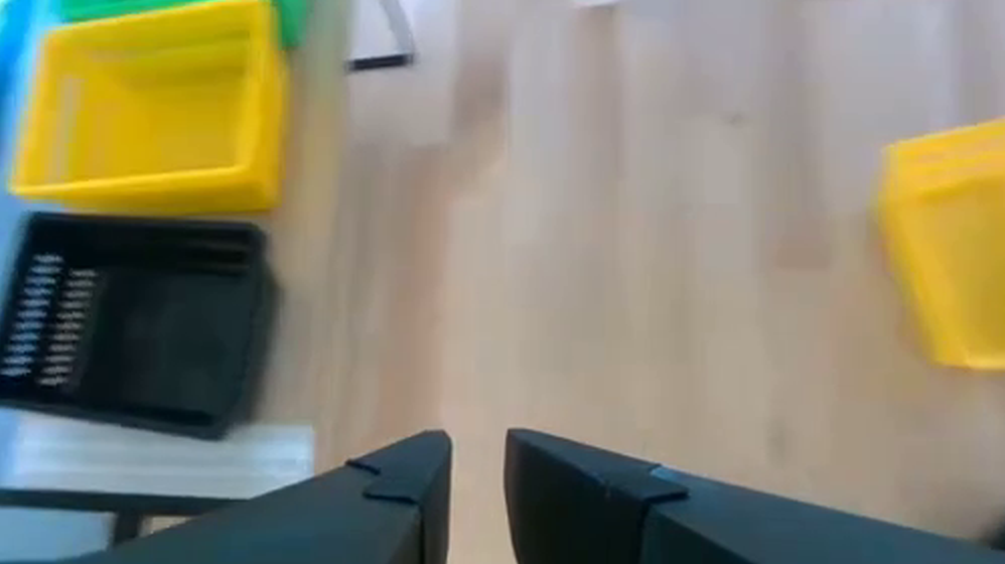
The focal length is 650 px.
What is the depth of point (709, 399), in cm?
46.9
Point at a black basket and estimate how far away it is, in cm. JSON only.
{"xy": [135, 319], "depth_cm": 40.8}
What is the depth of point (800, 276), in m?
0.477
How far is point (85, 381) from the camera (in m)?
0.407
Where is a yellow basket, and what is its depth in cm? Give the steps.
Location: (967, 190)
Edges: (967, 127), (967, 365)
Apparent span = 365 - 127 = 238 px
Physical span ~ 15.6 cm
Distance from the camera = focal length * physical span / apparent span = 650 * 15.6 / 238 = 42.6 cm
